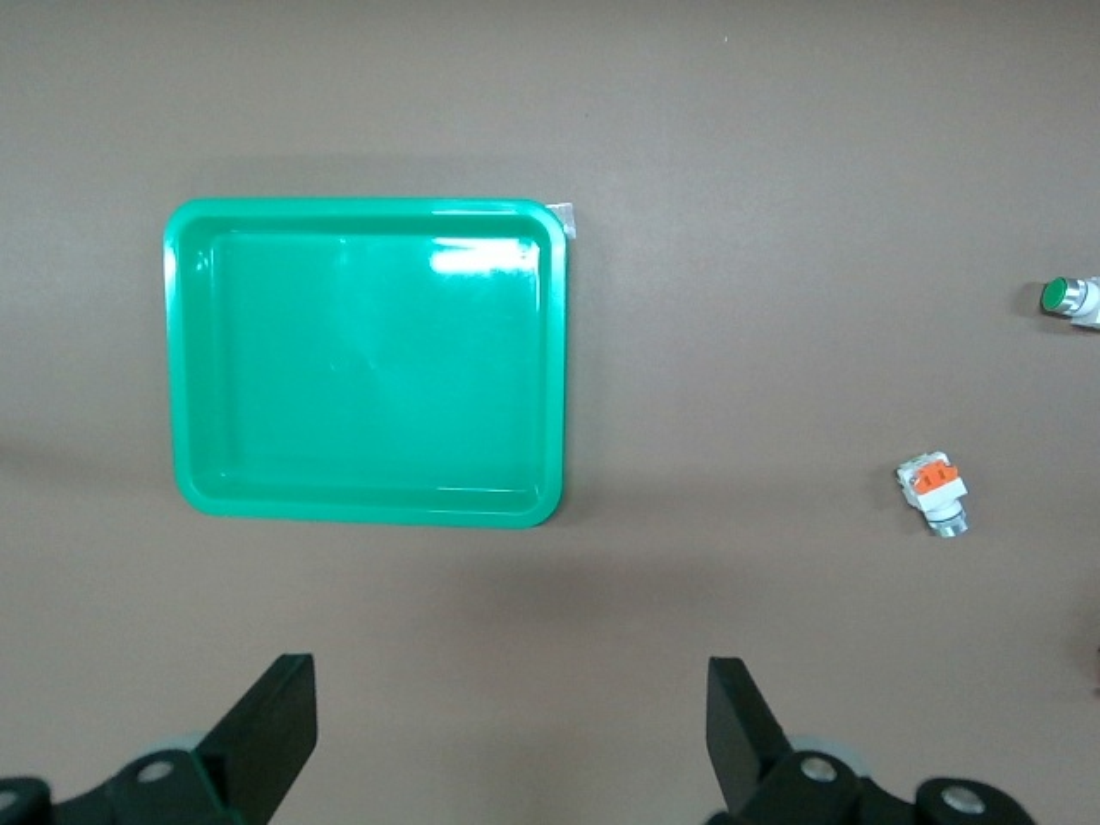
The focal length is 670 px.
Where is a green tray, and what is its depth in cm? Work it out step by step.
Pixel: (370, 361)
Edge pixels: (168, 357), (565, 365)
Size in the image = sqrt((565 - 168)**2 + (365 - 357)**2) = 397 px
True size ~ 33.1 cm
Distance = focal length * true size / size in the image = 670 * 33.1 / 397 = 55.9 cm
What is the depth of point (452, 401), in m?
0.567
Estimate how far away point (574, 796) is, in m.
0.605
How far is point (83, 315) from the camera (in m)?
0.585
